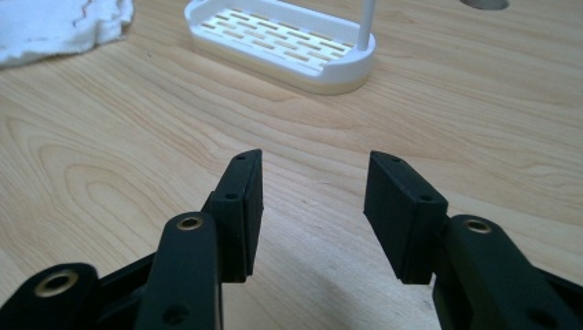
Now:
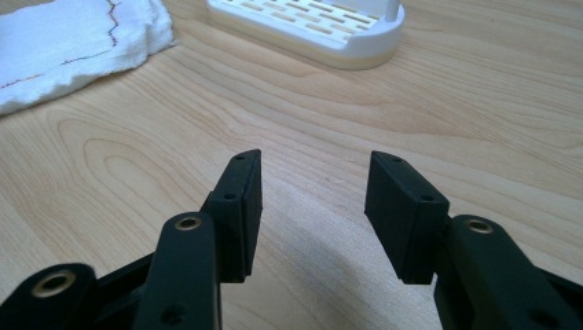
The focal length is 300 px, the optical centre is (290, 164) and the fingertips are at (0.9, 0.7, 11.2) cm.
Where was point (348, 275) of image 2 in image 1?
[323, 294]
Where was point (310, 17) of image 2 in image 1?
[288, 44]
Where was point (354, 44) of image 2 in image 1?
[330, 71]
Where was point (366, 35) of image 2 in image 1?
[341, 62]
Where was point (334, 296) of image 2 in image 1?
[310, 315]
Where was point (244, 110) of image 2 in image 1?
[225, 135]
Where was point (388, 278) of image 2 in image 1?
[360, 296]
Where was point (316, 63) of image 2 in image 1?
[294, 88]
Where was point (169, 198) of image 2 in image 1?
[151, 223]
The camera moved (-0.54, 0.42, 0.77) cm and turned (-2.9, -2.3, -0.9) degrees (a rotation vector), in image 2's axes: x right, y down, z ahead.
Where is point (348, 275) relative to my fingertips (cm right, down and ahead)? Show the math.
Match in image 1: (323, 294)
Lens distortion: small
With the camera's turn undone = (323, 294) rotated by (2.9, 2.3, 0.9) degrees = (333, 278)
Shift in x = 333 - 348 = -15 px
Pixels from centre = 333 - 290 = 43 px
Depth = (focal length × move right - pixels from centre × move ahead) / shift = (300 × (-0.54) - 43 × 0.77) / (-15) = (-162 - 33.11) / (-15) = -195.11 / (-15) = 13.0 cm
Right of the camera = (x - centre x) × depth / focal length = (348 - 290) × 13.0 / 300 = 2.5 cm
Down from the camera = (y - centre y) × depth / focal length = (275 - 164) × 13.0 / 300 = 4.8 cm
Offset = (right, down, depth) - fingertips = (2.5, 4.8, 13.0) - (0.9, 0.7, 11.2) = (1.6, 4.1, 1.8) cm
Is that point where the fingertips would close? no
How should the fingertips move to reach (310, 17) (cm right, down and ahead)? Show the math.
Match in image 1: (288, 44)
Lens distortion: small
With the camera's turn undone = (288, 44) rotated by (2.9, 2.3, 0.9) degrees = (302, 26)
Shift in y = 26 - 17 = 9 px, too small to triangulate
Depth by eye ≈ 22.5 cm
Right of the camera ≈ 1.4 cm
Down from the camera ≈ -11.2 cm
Offset = (right, down, depth) - fingertips = (1.4, -11.2, 22.5) - (0.9, 0.7, 11.2) = (0.5, -11.9, 11.3) cm
Is that point where the fingertips would close? no
